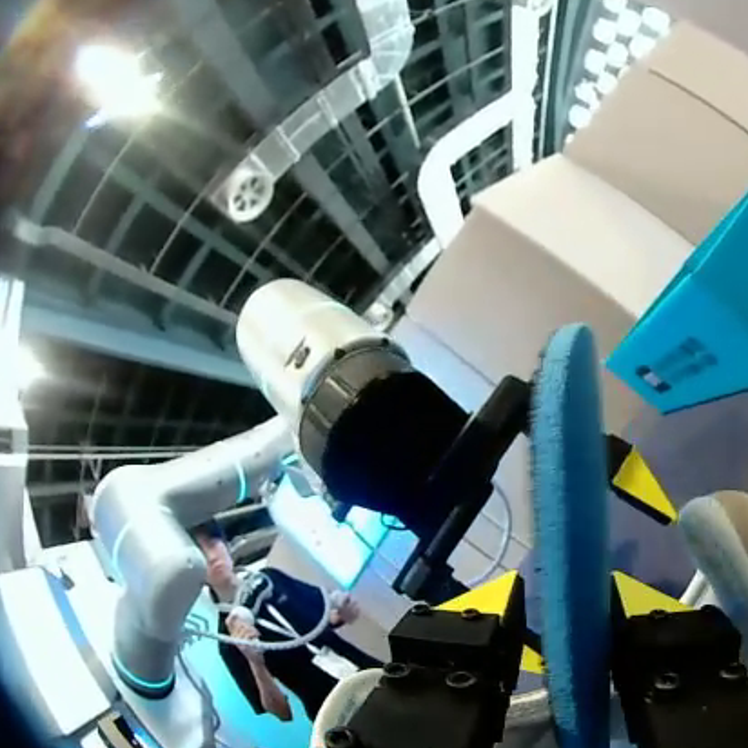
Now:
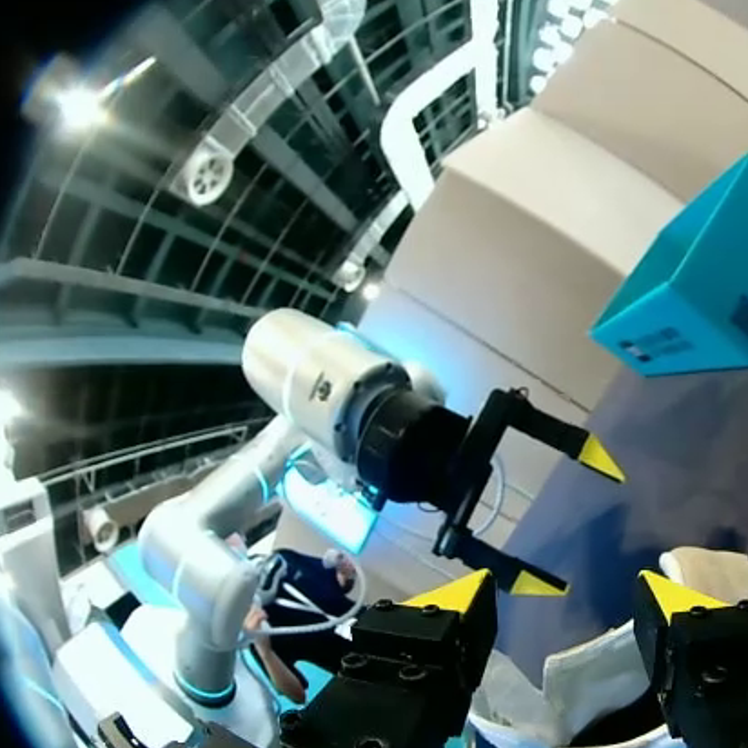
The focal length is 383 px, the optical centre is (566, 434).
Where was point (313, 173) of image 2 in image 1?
[350, 209]
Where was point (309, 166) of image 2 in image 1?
[347, 201]
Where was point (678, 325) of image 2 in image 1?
[701, 334]
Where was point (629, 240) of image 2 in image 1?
[652, 290]
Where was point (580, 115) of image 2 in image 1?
[608, 163]
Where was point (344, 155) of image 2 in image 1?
[381, 196]
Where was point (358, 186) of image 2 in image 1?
[393, 229]
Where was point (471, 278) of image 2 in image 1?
[491, 320]
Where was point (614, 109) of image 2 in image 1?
[642, 159]
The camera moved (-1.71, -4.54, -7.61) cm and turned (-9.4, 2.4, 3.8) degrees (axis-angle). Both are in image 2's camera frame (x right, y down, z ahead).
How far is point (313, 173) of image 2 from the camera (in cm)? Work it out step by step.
Match in image 1: (350, 209)
Lens distortion: too large to triangulate
Estimated depth: about 346.2 cm
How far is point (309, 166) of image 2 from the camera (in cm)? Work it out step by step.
Match in image 1: (347, 201)
Lens distortion: too large to triangulate
Estimated depth: about 330.5 cm
